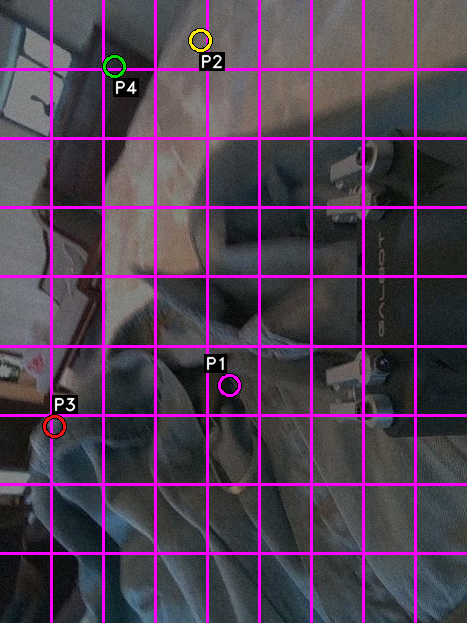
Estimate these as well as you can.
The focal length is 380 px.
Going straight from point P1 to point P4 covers 2.88 metres.
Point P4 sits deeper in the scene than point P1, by 2.15 metres.
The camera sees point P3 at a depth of 0.47 metres.
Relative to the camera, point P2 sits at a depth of 0.99 metres.
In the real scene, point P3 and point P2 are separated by 1.02 metres, point to point.
